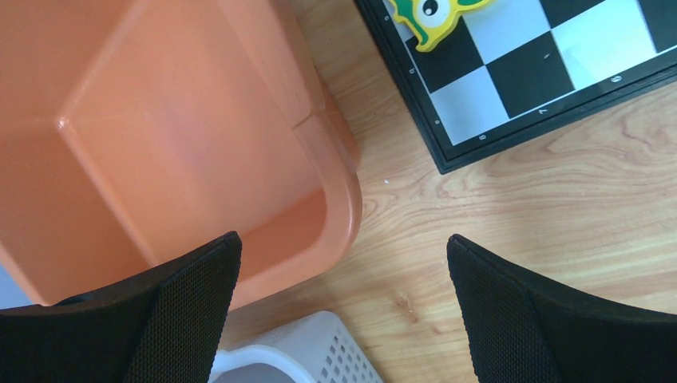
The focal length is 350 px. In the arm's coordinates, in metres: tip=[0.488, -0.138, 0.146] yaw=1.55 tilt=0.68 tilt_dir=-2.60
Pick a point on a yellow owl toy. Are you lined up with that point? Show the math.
Yellow owl toy: at (429, 16)
Spot straight below the gripper: (363, 218)
Gap right in the picture ≈ 0.012 m
Gap up in the picture ≈ 0.098 m
Picture right, in the arm's axes = (cos(yaw), sin(yaw)) = (cos(1.55), sin(1.55)) = (0.021, 1.000)
Picture up, in the arm's axes = (-sin(yaw), cos(yaw)) = (-1.000, 0.021)
Move = gap right · picture right + gap up · picture up = 0.012 · (0.021, 1.000) + 0.098 · (-1.000, 0.021) = (-0.098, 0.014) m
Goal = tip + move = (0.488, -0.138) + (-0.098, 0.014) = (0.390, -0.124) m
Length of the move = √((-0.098)² + 0.014²) = 0.099 m
Lined up (within 0.02 m)? 0.099 ≥ 0.02, so no
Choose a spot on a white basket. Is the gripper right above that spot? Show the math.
White basket: at (306, 353)
Spot straight below the gripper: (363, 218)
Gap right in the picture ≈ -0.055 m
Gap up in the picture ≈ -0.134 m
Picture right, in the arm's axes = (cos(yaw), sin(yaw)) = (cos(1.55), sin(1.55)) = (0.021, 1.000)
Picture up, in the arm's axes = (-sin(yaw), cos(yaw)) = (-1.000, 0.021)
Move = gap right · picture right + gap up · picture up = -0.055 · (0.021, 1.000) + (-0.134) · (-1.000, 0.021) = (0.133, -0.058) m
Goal = tip + move = (0.488, -0.138) + (0.133, -0.058) = (0.621, -0.196) m
Length of the move = √(0.133² + (-0.058)²) = 0.145 m
Lined up (within 0.02 m)? 0.145 ≥ 0.02, so no
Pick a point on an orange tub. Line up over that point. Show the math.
Orange tub: at (177, 143)
Spot straight below the gripper: (363, 218)
Gap right in the picture ≈ -0.237 m
Gap up in the picture ≈ 0.003 m
Picture right, in the arm's axes = (cos(yaw), sin(yaw)) = (cos(1.55), sin(1.55)) = (0.021, 1.000)
Picture up, in the arm's axes = (-sin(yaw), cos(yaw)) = (-1.000, 0.021)
Move = gap right · picture right + gap up · picture up = -0.237 · (0.021, 1.000) + 0.003 · (-1.000, 0.021) = (-0.008, -0.237) m
Goal = tip + move = (0.488, -0.138) + (-0.008, -0.237) = (0.480, -0.375) m
Length of the move = √((-0.008)² + (-0.237)²) = 0.237 m
Already lined up (within 0.02 m)? 0.237 ≥ 0.02, so no
